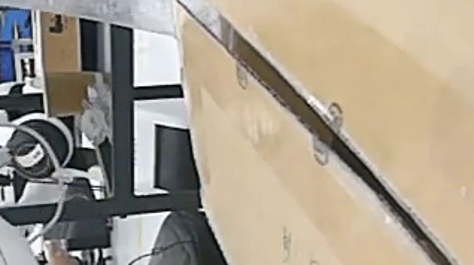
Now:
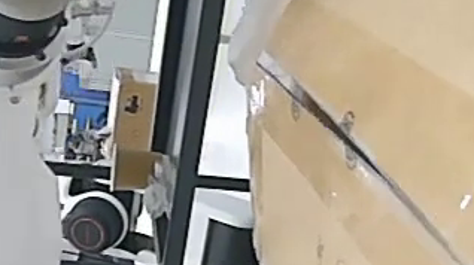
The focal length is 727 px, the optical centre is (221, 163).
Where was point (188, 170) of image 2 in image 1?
[123, 86]
